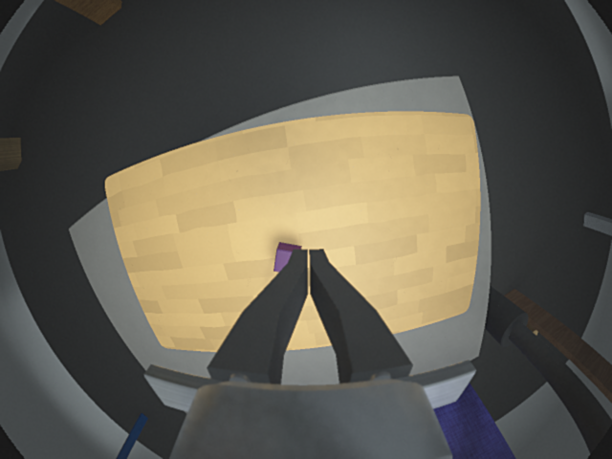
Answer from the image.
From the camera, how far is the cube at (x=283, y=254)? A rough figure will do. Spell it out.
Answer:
twenty-four centimetres
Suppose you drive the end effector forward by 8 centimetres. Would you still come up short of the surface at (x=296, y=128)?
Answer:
yes
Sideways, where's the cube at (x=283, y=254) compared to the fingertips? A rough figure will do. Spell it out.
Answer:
left by three centimetres
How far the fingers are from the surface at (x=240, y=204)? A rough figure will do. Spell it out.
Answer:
fourteen centimetres
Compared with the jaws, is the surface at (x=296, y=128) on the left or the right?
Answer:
left
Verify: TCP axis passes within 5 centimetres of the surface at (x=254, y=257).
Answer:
no
